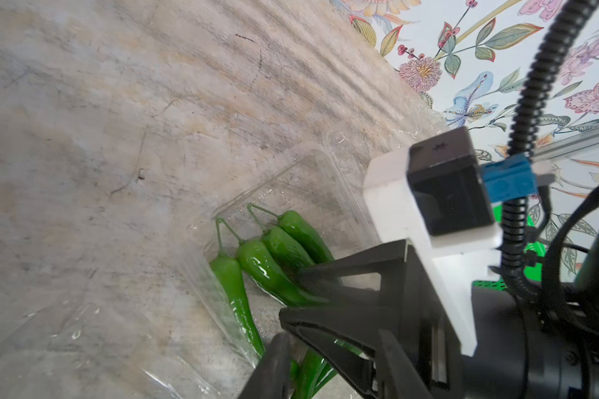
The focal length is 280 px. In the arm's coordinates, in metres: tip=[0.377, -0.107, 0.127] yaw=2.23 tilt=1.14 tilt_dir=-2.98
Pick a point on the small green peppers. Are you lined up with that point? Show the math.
Small green peppers: pixel (260, 262)
Spot straight below the gripper: (195, 344)
Offset right in the picture ≈ 0.014 m
Offset up in the picture ≈ 0.042 m
Picture right, in the arm's axes = (cos(yaw), sin(yaw)) = (cos(2.23), sin(2.23)) = (-0.612, 0.790)
Picture up, in the arm's axes = (-sin(yaw), cos(yaw)) = (-0.790, -0.612)
Move = offset right · picture right + offset up · picture up = 0.014 · (-0.612, 0.790) + 0.042 · (-0.790, -0.612) = (-0.042, -0.015) m
Target = tip + move = (0.377, -0.107) + (-0.042, -0.015) = (0.335, -0.122) m
Length of the move = √((-0.042)² + (-0.015)²) = 0.045 m
Lined up (within 0.02 m)? 0.045 ≥ 0.02, so no
